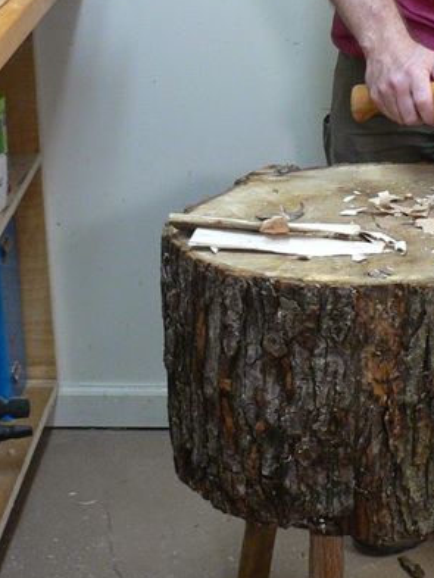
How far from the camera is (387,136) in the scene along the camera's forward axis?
85.0 inches

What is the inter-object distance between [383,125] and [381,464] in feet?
2.21

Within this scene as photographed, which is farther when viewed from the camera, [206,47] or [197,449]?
[206,47]

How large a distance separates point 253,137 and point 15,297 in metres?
0.54

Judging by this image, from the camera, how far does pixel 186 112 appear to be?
266 cm

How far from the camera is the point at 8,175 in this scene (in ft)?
8.10

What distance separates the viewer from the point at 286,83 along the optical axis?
8.59ft

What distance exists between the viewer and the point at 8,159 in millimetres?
2614

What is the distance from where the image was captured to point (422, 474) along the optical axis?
5.46 ft

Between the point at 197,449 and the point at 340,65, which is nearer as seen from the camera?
the point at 197,449

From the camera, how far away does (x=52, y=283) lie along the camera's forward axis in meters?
2.81

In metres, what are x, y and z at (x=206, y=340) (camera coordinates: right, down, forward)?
(-0.01, 0.06, 1.65)

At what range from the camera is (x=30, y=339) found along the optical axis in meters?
2.83

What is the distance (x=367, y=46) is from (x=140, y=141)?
2.71ft

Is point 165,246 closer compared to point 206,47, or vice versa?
point 165,246

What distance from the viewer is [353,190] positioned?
1.85 metres

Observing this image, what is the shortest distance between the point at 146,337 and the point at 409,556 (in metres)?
0.71

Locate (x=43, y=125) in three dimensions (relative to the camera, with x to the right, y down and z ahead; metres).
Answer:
(-0.32, -0.30, 2.69)

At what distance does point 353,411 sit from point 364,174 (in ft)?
1.37

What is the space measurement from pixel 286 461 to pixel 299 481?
0.03 meters

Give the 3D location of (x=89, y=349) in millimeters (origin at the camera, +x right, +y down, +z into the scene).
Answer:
(-248, 117, 2864)
